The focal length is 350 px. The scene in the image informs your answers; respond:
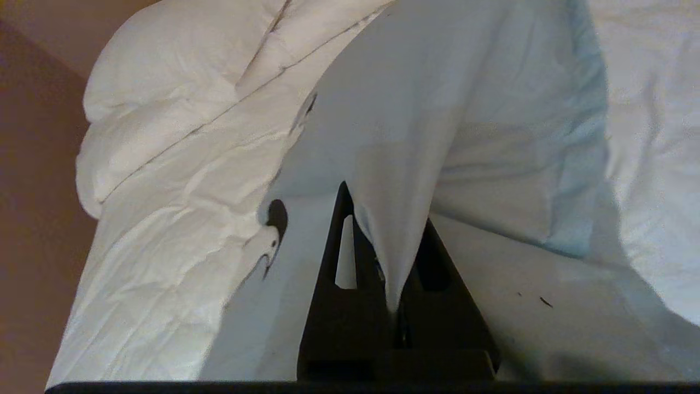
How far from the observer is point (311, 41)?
94.7cm

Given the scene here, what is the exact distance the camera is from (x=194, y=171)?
3.053 ft

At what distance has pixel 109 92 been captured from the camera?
110.9cm

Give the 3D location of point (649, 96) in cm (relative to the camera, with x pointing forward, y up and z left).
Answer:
(51.1, 15.2, -44.0)

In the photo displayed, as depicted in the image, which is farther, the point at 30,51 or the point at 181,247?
the point at 30,51

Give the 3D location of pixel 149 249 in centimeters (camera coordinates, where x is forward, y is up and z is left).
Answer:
(84.9, -12.2, 48.8)

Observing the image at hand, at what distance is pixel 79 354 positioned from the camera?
77.5 cm

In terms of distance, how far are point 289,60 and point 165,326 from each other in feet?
2.350

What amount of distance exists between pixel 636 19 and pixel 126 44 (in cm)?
124.3

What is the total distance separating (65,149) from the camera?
1857mm

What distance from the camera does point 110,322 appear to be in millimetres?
778

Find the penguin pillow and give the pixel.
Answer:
[416, 110]

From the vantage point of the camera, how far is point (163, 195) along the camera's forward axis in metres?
0.936

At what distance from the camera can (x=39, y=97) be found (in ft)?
6.045

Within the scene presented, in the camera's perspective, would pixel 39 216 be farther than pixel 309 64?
Yes

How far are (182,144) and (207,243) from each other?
0.396 metres

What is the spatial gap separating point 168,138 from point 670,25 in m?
1.144

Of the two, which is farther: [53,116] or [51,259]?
[53,116]
